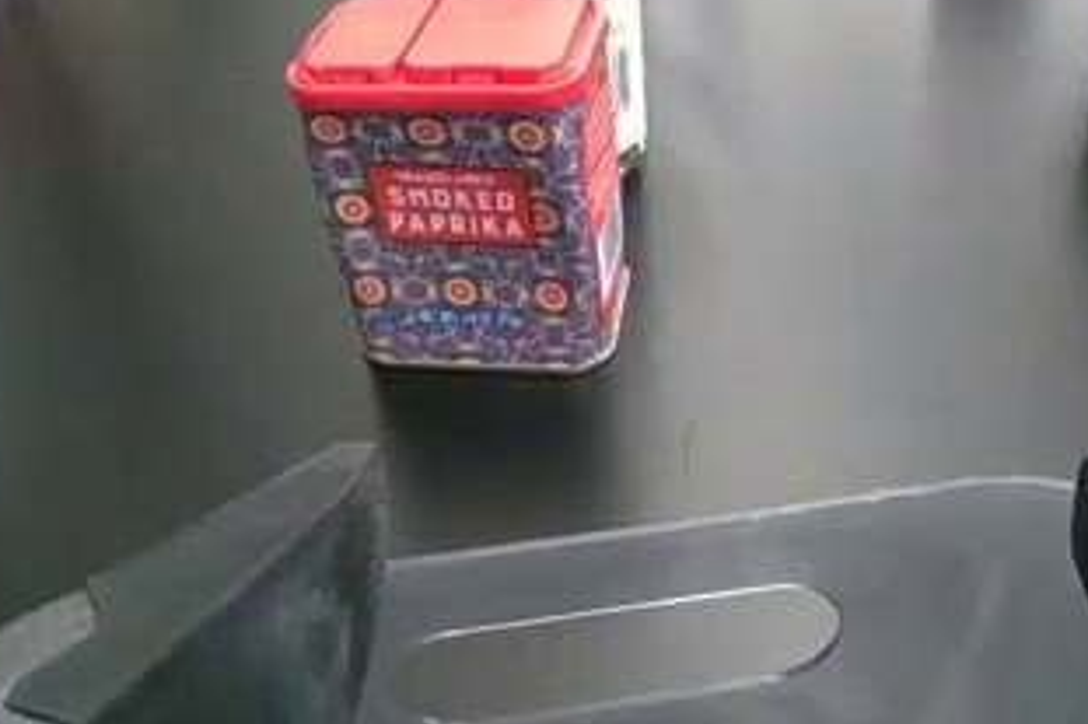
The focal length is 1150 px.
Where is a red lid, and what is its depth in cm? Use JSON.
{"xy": [484, 47], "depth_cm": 25.2}
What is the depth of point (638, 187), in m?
0.363
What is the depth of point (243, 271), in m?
0.342
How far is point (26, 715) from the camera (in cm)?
6.0
